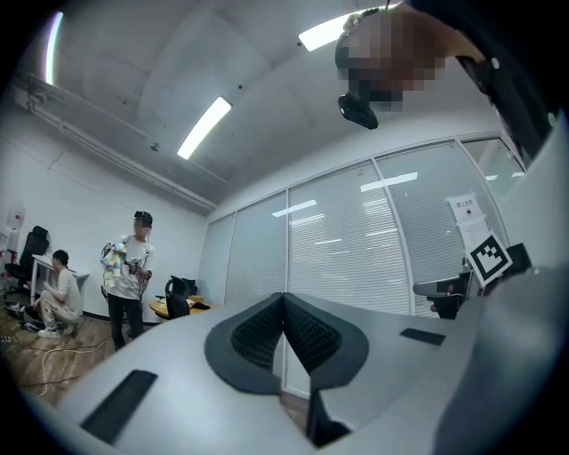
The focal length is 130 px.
further back: the spot at x=235, y=139 or the spot at x=318, y=193 - the spot at x=235, y=139
closer: the spot at x=255, y=257 or the spot at x=224, y=160 - the spot at x=255, y=257
d(the spot at x=235, y=139, the spot at x=318, y=193) - 1.99 meters
less depth (the spot at x=349, y=195 vs the spot at x=378, y=218) - the spot at x=378, y=218
